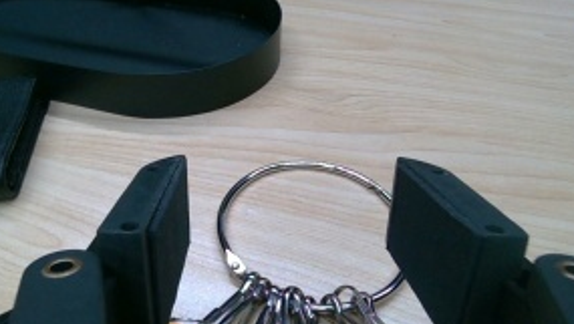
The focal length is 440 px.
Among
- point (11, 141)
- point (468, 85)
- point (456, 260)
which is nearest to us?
point (456, 260)

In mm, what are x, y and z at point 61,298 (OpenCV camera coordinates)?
(-32, 19, 59)

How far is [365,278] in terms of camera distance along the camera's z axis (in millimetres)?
179

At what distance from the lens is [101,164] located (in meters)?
0.225

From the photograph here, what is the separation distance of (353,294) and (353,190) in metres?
0.064

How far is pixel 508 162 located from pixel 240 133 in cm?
14.3

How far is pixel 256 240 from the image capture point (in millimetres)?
191

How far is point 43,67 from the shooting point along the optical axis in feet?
0.818

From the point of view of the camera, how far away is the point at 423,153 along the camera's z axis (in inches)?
9.47

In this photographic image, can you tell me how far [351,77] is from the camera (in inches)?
11.70

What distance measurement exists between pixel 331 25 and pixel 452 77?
0.107m

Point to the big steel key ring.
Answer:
(311, 226)

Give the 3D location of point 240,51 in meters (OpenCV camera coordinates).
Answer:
(-0.034, -0.079, 0.313)

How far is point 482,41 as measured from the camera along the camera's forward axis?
34.2 cm

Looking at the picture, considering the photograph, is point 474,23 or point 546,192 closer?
point 546,192

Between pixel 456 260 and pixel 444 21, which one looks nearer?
pixel 456 260

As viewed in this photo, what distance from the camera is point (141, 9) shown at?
1.199 feet

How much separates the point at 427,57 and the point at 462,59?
0.024 m
